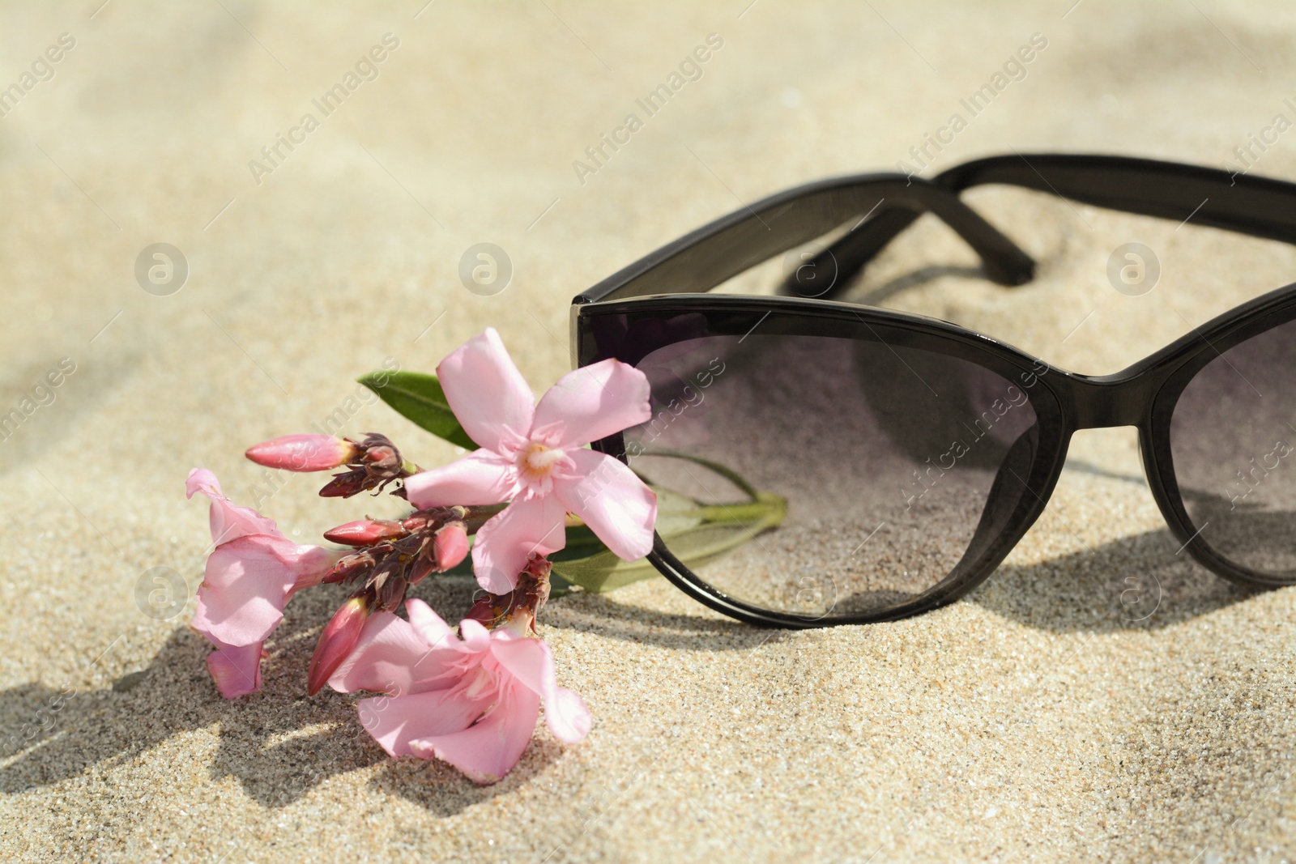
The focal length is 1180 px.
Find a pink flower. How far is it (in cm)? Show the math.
Position in the image: (539, 457)
Opposite edges: (449, 356), (628, 559)
Size in the image = √((628 - 449)² + (559 - 356)²) = 271 px
Actual size ≈ 3.3 cm
Distance from the camera = focal length × actual size / size in the image = 1180 × 3.3 / 271 = 14.4 cm
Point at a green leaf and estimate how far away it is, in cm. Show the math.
Position in the image: (419, 403)
Opposite edges: (371, 372), (476, 443)
Size in the image = √((476 - 371)² + (443 - 372)²) = 127 px
Actual size ≈ 1.9 cm
Distance from the camera = focal length × actual size / size in the image = 1180 × 1.9 / 127 = 17.7 cm
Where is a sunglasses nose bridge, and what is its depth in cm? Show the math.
Position in the image: (1108, 401)
Opposite edges: (1068, 401), (1151, 399)
Size in the image = √((1151 - 1068)² + (401 - 399)²) = 83 px
Actual size ≈ 1.2 cm
Distance from the camera = focal length × actual size / size in the image = 1180 × 1.2 / 83 = 17.1 cm
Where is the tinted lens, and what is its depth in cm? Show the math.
Position in the image: (833, 466)
Opposite edges: (630, 451), (1027, 474)
Size in the image = √((1027 - 630)² + (474 - 451)²) = 398 px
Actual size ≈ 5.9 cm
Distance from the camera = focal length × actual size / size in the image = 1180 × 5.9 / 398 = 17.5 cm
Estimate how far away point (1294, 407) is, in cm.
18.6
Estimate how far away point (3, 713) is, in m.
0.170
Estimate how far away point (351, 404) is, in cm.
22.9
